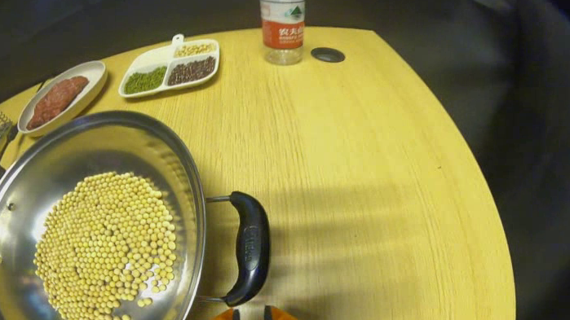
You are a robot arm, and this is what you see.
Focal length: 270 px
The camera depth at the pale wood-grain table near x=377, y=189 is 24.7 cm.
The camera depth at the surface at x=159, y=197 is 22.2 cm.
The camera depth at the surface at x=79, y=278 is 16.7 cm.
The camera depth at the surface at x=360, y=101 is 33.3 cm.
The camera depth at the surface at x=331, y=97 is 33.6 cm.
The camera depth at the surface at x=130, y=164 is 23.6 cm.
In camera coordinates, the surface at x=436, y=124 has a depth of 31.5 cm.
